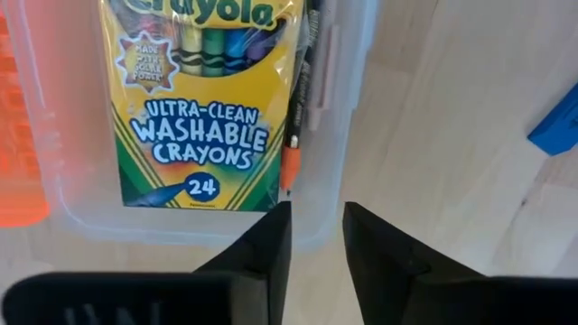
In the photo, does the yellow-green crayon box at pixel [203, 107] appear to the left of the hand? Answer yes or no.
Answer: Yes.
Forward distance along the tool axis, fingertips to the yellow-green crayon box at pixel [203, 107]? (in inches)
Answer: 0.8 inches.
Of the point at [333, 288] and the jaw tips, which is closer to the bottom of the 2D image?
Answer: The point at [333, 288].
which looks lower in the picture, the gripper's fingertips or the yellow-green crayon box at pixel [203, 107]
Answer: The gripper's fingertips.
